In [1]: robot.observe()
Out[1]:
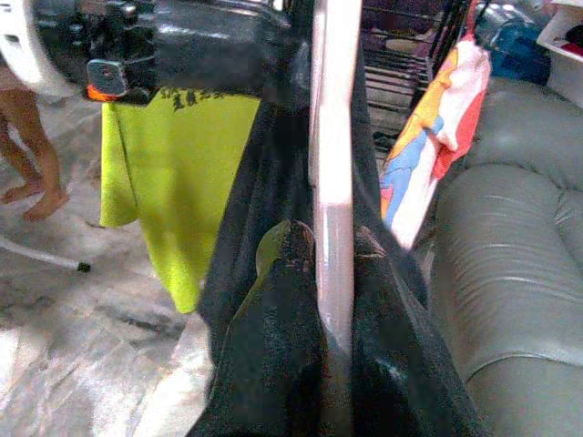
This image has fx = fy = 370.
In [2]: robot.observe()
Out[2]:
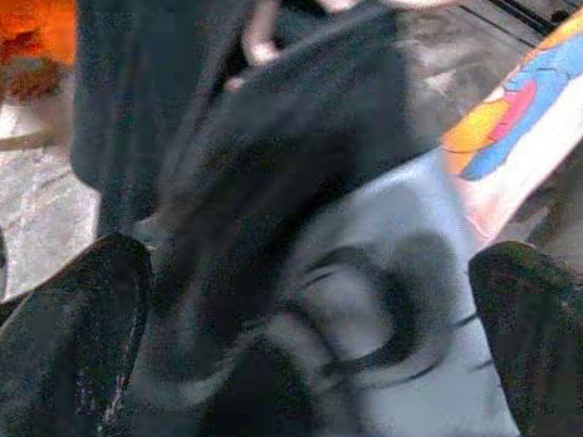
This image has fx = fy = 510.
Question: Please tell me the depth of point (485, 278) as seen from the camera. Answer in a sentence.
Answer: Relative to the camera, point (485, 278) sits at a depth of 10.0 cm.

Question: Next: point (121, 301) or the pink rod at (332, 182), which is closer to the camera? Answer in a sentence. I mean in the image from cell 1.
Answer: Comparing point (121, 301) with the pink rod at (332, 182), the nearer to the camera is the pink rod at (332, 182).

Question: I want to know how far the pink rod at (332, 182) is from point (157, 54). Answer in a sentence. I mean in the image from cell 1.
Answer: Measured in 3D, the distance from the pink rod at (332, 182) to point (157, 54) is 9.0 cm.

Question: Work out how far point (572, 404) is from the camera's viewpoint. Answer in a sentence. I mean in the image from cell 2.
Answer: Point (572, 404) lies at roughly 7.2 cm from the camera.

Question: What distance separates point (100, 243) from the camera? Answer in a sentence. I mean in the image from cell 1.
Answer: The range from the camera to point (100, 243) is 115.3 cm.

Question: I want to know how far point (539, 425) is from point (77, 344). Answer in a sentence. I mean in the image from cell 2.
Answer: Between point (539, 425) and point (77, 344), the distance is 7.1 cm.

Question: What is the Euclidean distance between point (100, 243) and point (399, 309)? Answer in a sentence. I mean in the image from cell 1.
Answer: distance from point (100, 243) to point (399, 309) is roughly 125.4 cm

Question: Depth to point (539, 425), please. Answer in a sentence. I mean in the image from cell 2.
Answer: In camera coordinates, point (539, 425) has a depth of 8.0 cm.

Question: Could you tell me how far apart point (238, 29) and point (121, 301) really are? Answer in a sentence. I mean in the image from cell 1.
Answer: distance from point (238, 29) to point (121, 301) is roughly 103.2 cm

